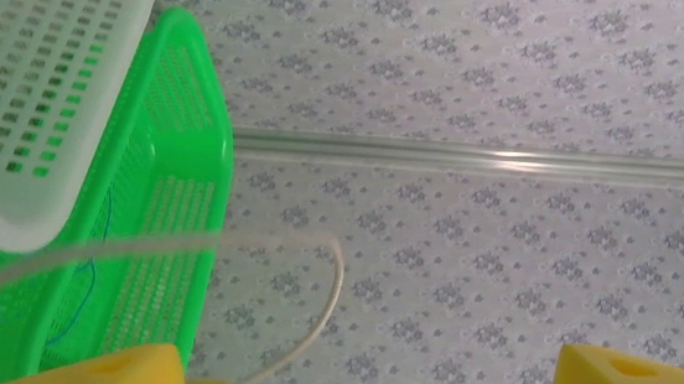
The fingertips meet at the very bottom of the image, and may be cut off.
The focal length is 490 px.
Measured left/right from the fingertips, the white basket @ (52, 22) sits 207 mm left.
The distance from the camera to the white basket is 317 mm.
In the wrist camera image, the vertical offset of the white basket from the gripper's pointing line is 33 mm up.
